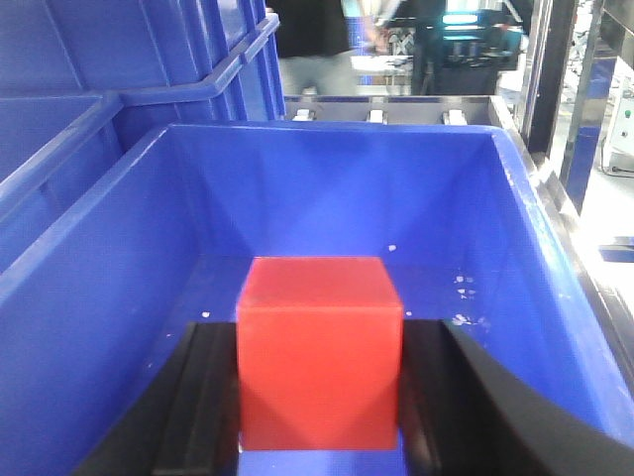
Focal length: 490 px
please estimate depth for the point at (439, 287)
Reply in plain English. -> Measured from the camera, the point at (439, 287) is 52.9 centimeters away.
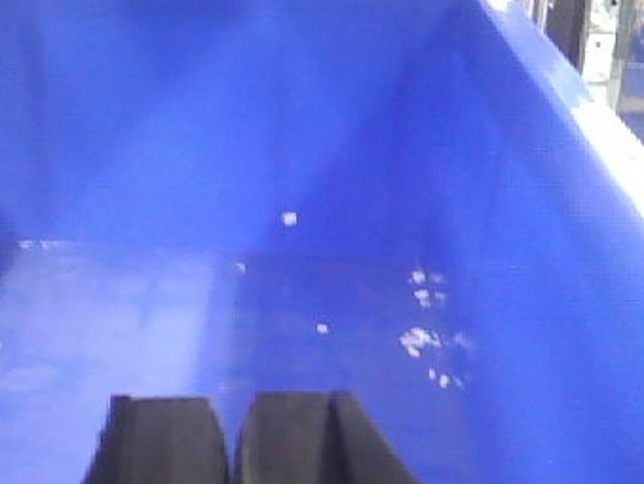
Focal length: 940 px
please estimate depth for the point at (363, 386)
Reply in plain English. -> Measured from the camera, the point at (363, 386) is 45.0 centimeters away.
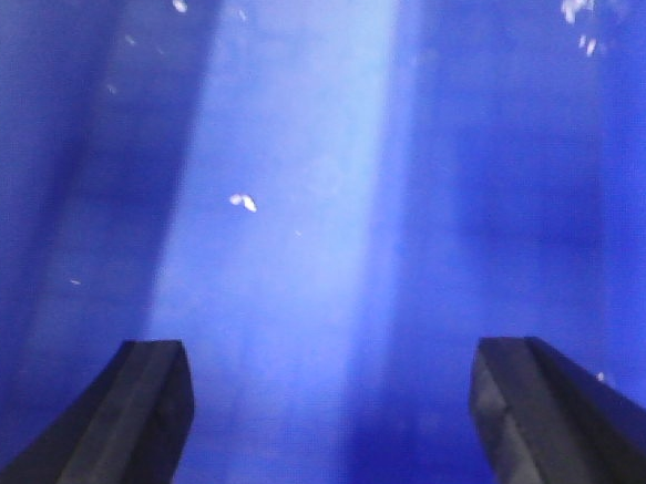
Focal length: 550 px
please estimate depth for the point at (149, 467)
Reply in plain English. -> Measured from the camera, the point at (149, 467) is 8.9 centimeters away.
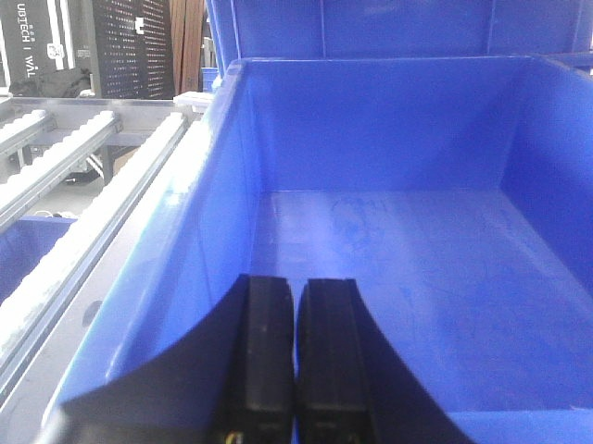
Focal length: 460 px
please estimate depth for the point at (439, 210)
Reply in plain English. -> Measured from the camera, the point at (439, 210) is 53.8 centimeters away.
